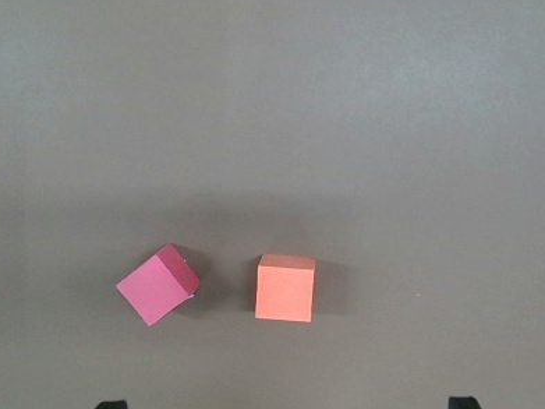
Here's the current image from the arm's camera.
Q1. Quick one: depth of the orange cube?
A1. 58.7 cm.

Q2. Distance, the orange cube at (286,278) to the pink block at (162,282)?
A2. About 13.5 cm, straight-line.

Q3. Does the pink block at (162,282) surpass 4 cm in width? Reply YES or NO.
A3. YES.

Q4. How much jaw opening does the orange cube require?
A4. I'd estimate 5.9 cm.

